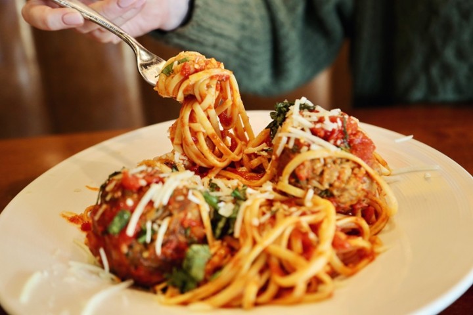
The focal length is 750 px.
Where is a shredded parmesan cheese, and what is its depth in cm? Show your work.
Position in the image: (161, 235)
Endpoints: (156, 254), (167, 216)
Apparent span = sqrt((167 - 156)^2 + (254 - 216)^2) = 40 px
True span: about 1.9 cm
Distance from the camera = focal length * true span / apparent span = 750 * 1.9 / 40 = 35.6 cm
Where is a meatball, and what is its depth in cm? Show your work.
Position in the image: (146, 228)
Endpoints: (98, 202), (184, 253)
Apparent span = sqrt((184 - 98)^2 + (253 - 202)^2) = 100 px
True span: about 5.1 cm
Distance from the camera = focal length * true span / apparent span = 750 * 5.1 / 100 = 38.2 cm
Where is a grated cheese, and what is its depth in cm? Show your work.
Position in the image: (141, 208)
Endpoints: (126, 234), (159, 182)
Apparent span = sqrt((159 - 126)^2 + (234 - 182)^2) = 62 px
True span: about 3.1 cm
Distance from the camera = focal length * true span / apparent span = 750 * 3.1 / 62 = 37.5 cm
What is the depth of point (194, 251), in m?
0.372
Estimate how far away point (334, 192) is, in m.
0.405
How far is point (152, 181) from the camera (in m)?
0.390
